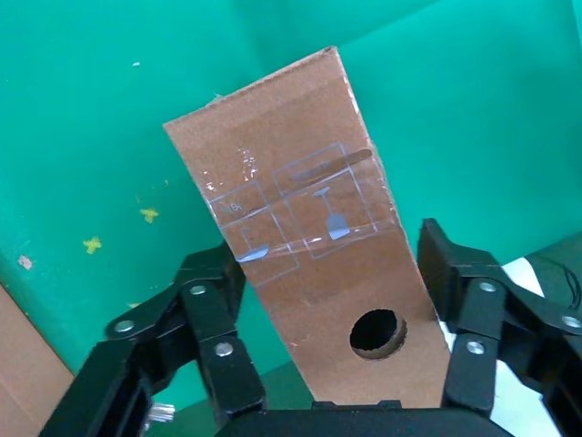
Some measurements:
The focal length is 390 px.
more distant: pixel (222,350) or pixel (357,138) - Pixel (357,138).
depth of pixel (226,154) - 119 millimeters.
pixel (226,154) ↔ the box at (304,208) distance - 29 millimeters.
farther item, pixel (11,269) vs pixel (268,99) - Pixel (11,269).
the box at (304,208) camera distance - 123 millimeters.
pixel (132,137) distance from lens - 215 millimeters.
